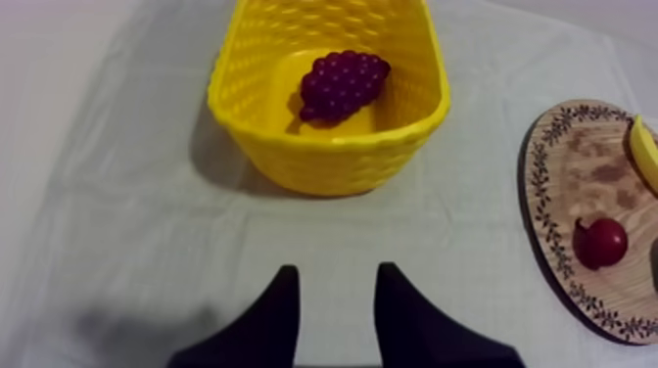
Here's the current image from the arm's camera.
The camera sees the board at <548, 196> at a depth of 13.6 inches.
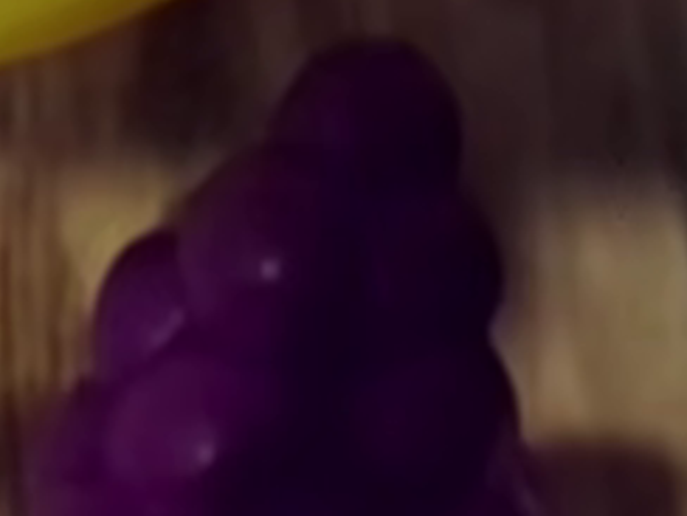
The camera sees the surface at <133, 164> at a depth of 6.4 inches.
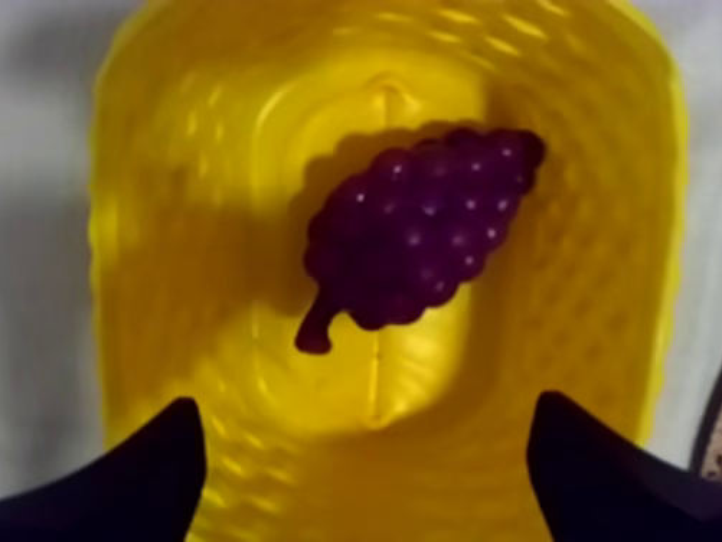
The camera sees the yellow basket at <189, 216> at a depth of 8.1 inches.
